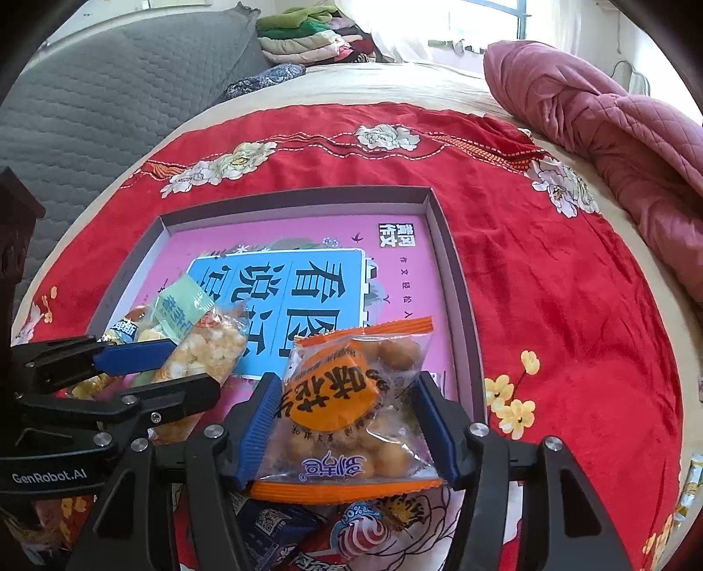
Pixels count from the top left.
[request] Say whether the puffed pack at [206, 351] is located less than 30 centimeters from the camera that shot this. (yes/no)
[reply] Yes.
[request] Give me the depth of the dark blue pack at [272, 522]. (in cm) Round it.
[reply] 9 centimeters.
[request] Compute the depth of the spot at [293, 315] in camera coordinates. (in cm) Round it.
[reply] 18 centimeters.
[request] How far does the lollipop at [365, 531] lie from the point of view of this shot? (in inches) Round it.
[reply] 4 inches.
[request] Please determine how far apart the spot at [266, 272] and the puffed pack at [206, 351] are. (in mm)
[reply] 93 millimeters.
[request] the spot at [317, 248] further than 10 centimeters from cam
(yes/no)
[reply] Yes.
